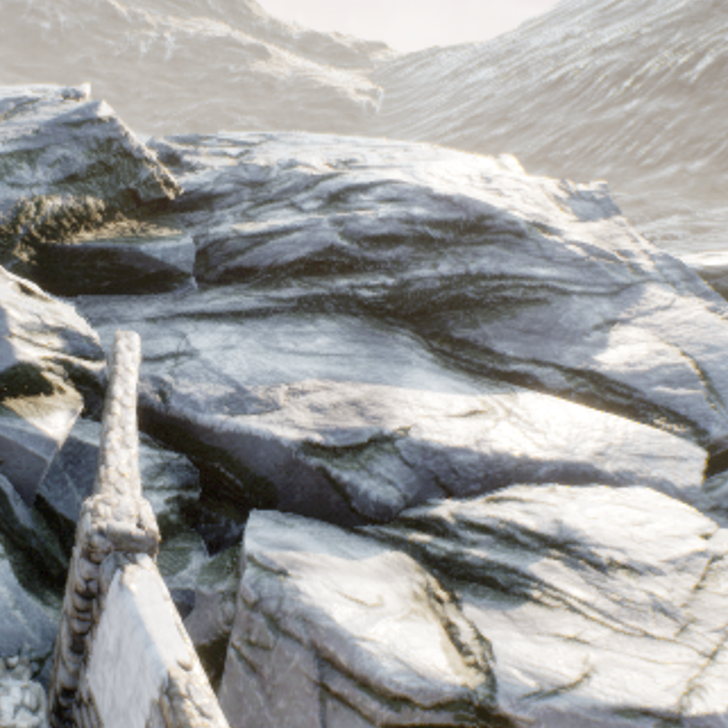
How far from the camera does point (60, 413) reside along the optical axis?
9612 millimetres

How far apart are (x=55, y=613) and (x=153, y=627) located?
3.29 meters

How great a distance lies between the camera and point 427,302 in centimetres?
1649

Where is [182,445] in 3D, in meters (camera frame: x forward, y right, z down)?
(11.65, -2.96, 1.31)

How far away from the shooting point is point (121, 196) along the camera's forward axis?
15982 mm

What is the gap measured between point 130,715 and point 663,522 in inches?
292

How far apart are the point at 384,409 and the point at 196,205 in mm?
8644

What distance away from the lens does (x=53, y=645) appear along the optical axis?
8.37 metres

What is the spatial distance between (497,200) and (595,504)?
9881 mm

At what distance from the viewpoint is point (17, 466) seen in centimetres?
880

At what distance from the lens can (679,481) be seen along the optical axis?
514 inches

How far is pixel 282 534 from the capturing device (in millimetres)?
10366

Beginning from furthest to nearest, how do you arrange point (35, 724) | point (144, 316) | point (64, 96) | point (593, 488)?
point (64, 96) > point (144, 316) > point (593, 488) > point (35, 724)

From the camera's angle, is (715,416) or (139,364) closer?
(139,364)

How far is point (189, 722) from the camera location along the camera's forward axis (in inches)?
220

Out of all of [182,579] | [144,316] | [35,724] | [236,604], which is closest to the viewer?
[35,724]

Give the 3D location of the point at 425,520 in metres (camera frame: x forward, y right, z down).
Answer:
(10.85, 0.76, 2.12)

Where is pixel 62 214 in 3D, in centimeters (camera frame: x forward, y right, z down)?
(1419, -633, -313)

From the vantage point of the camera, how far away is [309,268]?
15.9 meters

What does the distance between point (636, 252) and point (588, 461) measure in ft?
29.2

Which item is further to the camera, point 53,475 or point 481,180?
point 481,180

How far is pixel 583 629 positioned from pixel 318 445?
4.05m
